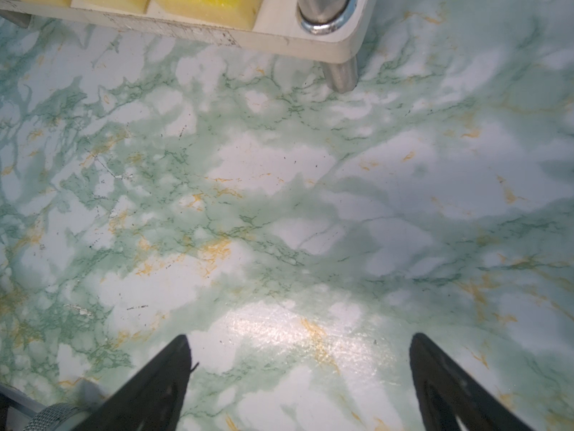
foreground pick, the spot at pixel column 431, row 145 vs the spot at pixel column 125, row 236: the spot at pixel column 431, row 145
estimated depth of the spot at pixel column 297, row 396: 18.0 cm
measured depth of the spot at pixel column 246, row 360: 19.7 cm
Distance (the spot at pixel column 125, row 236, the spot at pixel column 246, row 360): 16.7 cm
the spot at pixel column 70, row 393 distance from lens: 26.9 cm
depth at the spot at pixel column 211, row 375: 20.8 cm
depth reading for the spot at pixel column 182, row 203: 22.8 cm
